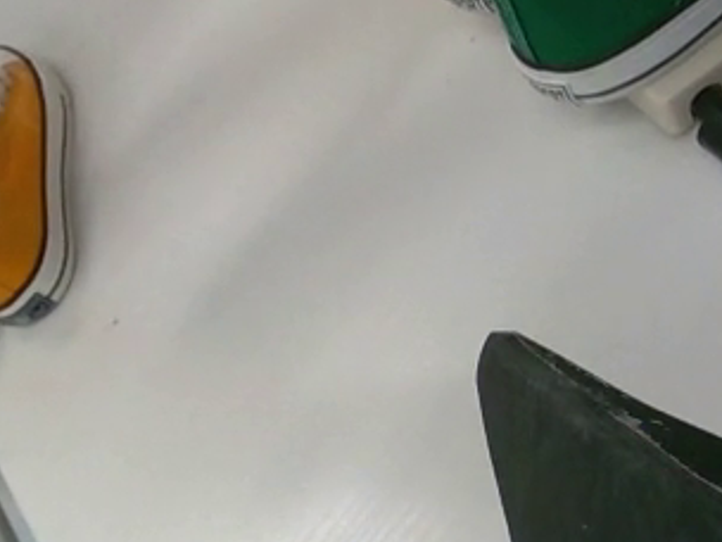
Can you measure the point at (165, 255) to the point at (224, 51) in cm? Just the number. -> 14.4
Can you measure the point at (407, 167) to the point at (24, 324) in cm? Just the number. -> 25.3
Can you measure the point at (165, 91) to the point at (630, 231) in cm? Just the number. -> 32.1
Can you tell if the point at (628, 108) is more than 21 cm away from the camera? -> yep
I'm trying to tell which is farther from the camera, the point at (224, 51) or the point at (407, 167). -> point at (224, 51)
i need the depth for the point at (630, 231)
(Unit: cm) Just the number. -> 38.3
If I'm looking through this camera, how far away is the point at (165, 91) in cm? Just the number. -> 58.4
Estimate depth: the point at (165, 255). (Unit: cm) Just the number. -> 51.3
